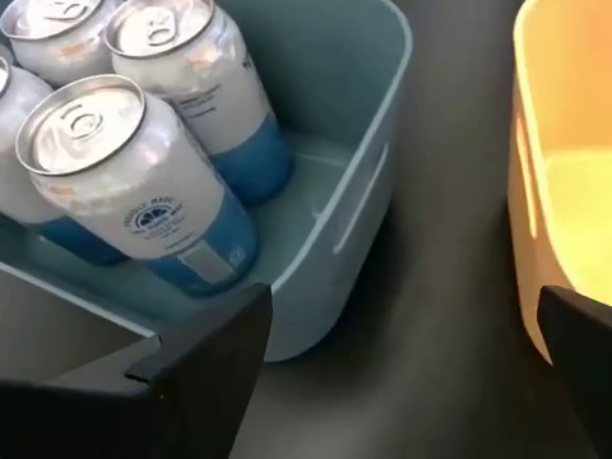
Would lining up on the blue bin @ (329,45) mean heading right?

No

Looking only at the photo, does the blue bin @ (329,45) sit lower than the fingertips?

No

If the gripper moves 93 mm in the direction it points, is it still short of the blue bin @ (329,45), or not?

Yes

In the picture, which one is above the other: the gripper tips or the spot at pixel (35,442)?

The gripper tips

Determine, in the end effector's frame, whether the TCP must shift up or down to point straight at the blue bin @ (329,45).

Up

